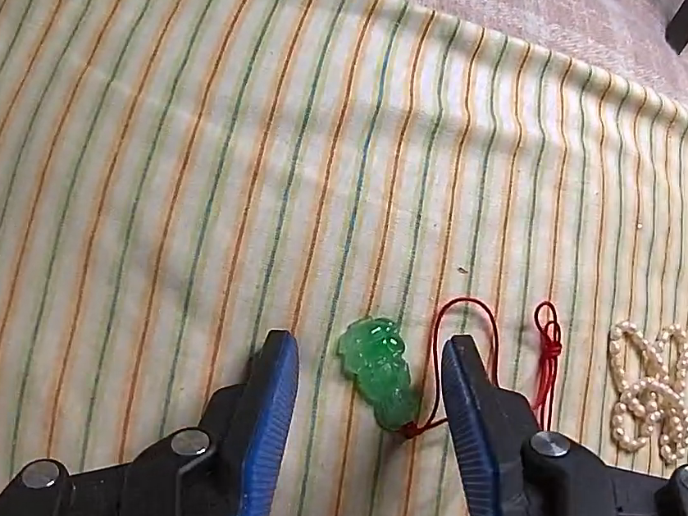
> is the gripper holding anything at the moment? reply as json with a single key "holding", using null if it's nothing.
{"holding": null}
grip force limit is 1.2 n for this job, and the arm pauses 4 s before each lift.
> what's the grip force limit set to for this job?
1.2 n
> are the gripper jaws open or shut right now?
the jaws are open, with a gap between them.
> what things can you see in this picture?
there's a green carved pendant on a red cord, a string of pearl-like beads, a striped cloth and the two gripper jaws.
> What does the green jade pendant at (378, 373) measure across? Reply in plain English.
roughly 16 mm
